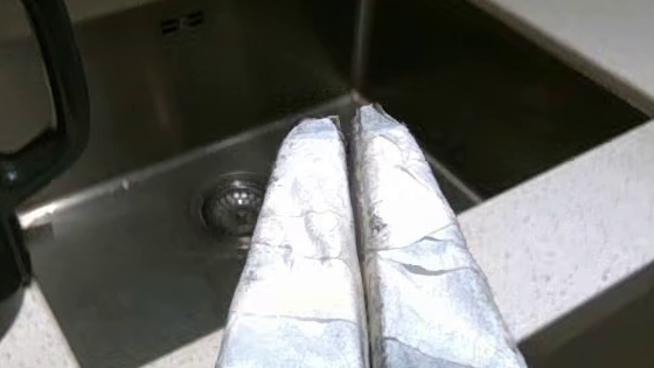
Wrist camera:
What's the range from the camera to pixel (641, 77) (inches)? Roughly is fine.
Maybe 26in.
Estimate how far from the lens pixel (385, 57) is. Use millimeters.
It's roughly 925mm from the lens.
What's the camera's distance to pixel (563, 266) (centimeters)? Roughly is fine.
51cm.
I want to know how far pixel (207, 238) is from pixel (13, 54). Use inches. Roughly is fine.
It comes to 11in.
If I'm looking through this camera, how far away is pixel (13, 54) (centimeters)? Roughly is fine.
Somewhere near 67cm.
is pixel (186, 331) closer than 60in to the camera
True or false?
True
